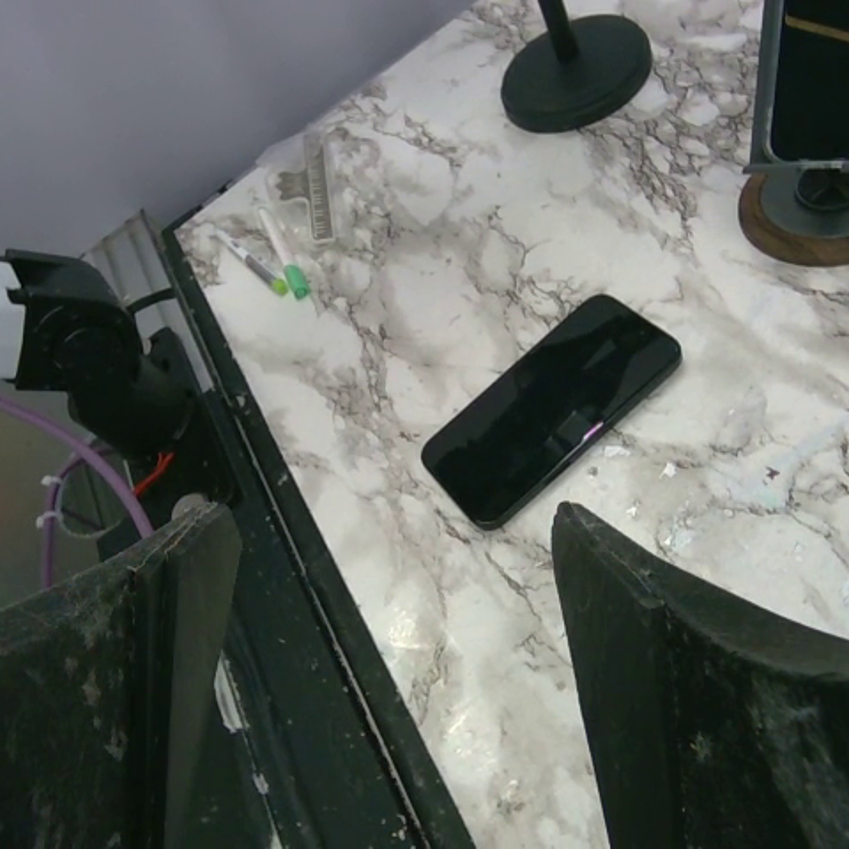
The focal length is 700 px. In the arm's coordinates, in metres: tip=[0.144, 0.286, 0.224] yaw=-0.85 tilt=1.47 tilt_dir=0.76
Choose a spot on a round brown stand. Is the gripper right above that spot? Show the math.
Round brown stand: at (837, 209)
Spot straight below the gripper: (584, 714)
Offset right in the image ≈ 0.176 m
Offset up in the image ≈ 0.237 m
Image right, in the arm's axes = (cos(yaw), sin(yaw)) = (cos(-0.85), sin(-0.85)) = (0.660, -0.751)
Image up, in the arm's axes = (-sin(yaw), cos(yaw)) = (0.751, 0.660)
Move = offset right × image right + offset up × image up = 0.176 × (0.660, -0.751) + 0.237 × (0.751, 0.660) = (0.294, 0.024) m
New position = tip + move = (0.144, 0.286) + (0.294, 0.024) = (0.438, 0.310) m
Length of the move = √(0.294² + 0.024²) = 0.295 m
Lined up (within 0.02 m)? 0.295 ≥ 0.02, so no
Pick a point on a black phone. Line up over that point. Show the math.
Black phone: at (554, 411)
Spot straight below the gripper: (584, 714)
Offset right in the image ≈ 0.008 m, ignoring height (the point only appears left of the landing spot because of the viewpoint)
Offset up in the image ≈ 0.155 m
Image right, in the arm's axes = (cos(yaw), sin(yaw)) = (cos(-0.85), sin(-0.85)) = (0.660, -0.751)
Image up, in the arm's axes = (-sin(yaw), cos(yaw)) = (0.751, 0.660)
Move = offset right × image right + offset up × image up = 0.008 × (0.660, -0.751) + 0.155 × (0.751, 0.660) = (0.122, 0.096) m
New position = tip + move = (0.144, 0.286) + (0.122, 0.096) = (0.266, 0.382) m
Length of the move = √(0.122² + 0.096²) = 0.155 m
Lined up before the move (within 0.02 m)? 0.155 ≥ 0.02, so no
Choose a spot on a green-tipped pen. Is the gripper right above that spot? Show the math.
Green-tipped pen: at (292, 275)
Spot straight below the gripper: (584, 714)
Offset right in the image ≈ -0.174 m
Offset up in the image ≈ 0.331 m
Image right, in the arm's axes = (cos(yaw), sin(yaw)) = (cos(-0.85), sin(-0.85)) = (0.660, -0.751)
Image up, in the arm's axes = (-sin(yaw), cos(yaw)) = (0.751, 0.660)
Move = offset right × image right + offset up × image up = -0.174 × (0.660, -0.751) + 0.331 × (0.751, 0.660) = (0.134, 0.349) m
New position = tip + move = (0.144, 0.286) + (0.134, 0.349) = (0.278, 0.635) m
Length of the move = √(0.134² + 0.349²) = 0.374 m
Lined up (within 0.02 m)? 0.374 ≥ 0.02, so no
